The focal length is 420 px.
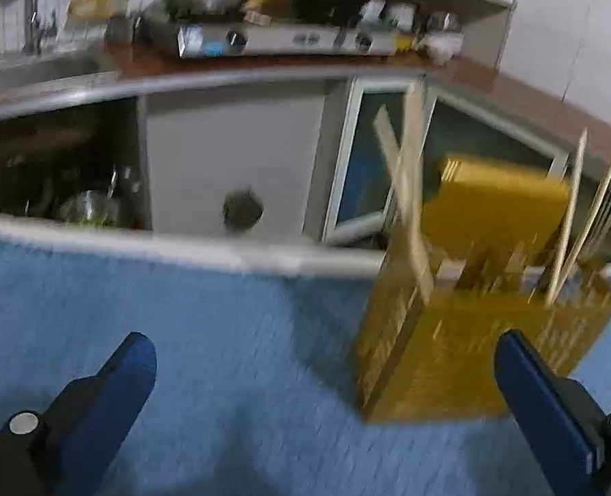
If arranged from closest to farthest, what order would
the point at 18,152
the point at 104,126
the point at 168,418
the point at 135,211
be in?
1. the point at 168,418
2. the point at 18,152
3. the point at 104,126
4. the point at 135,211

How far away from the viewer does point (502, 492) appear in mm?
232

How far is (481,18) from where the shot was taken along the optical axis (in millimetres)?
1529

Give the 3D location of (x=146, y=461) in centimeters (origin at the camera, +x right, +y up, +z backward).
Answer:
(-9.9, -13.5, -22.6)

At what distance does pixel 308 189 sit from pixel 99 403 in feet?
4.313

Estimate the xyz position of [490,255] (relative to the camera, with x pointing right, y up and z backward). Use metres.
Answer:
(0.130, -0.007, -0.277)

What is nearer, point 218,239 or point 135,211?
point 135,211

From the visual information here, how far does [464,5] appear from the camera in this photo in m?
1.561

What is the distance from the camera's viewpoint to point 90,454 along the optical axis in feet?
0.233

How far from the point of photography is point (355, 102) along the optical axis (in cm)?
116.6

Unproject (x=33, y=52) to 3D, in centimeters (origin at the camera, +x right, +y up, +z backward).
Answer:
(-79.2, 54.5, -92.9)

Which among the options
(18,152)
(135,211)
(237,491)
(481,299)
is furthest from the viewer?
(135,211)

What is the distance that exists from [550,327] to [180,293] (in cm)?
28.1

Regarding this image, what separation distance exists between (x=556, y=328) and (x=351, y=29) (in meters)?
1.147

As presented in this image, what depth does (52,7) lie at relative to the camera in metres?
0.938

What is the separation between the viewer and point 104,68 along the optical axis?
84.1 centimetres

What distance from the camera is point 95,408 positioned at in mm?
76

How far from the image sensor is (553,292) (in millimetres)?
212

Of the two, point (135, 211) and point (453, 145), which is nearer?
point (135, 211)

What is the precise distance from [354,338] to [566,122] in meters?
1.141

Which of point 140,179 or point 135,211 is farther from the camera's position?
point 135,211

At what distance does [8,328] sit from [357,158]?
1187mm

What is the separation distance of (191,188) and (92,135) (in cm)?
30.5
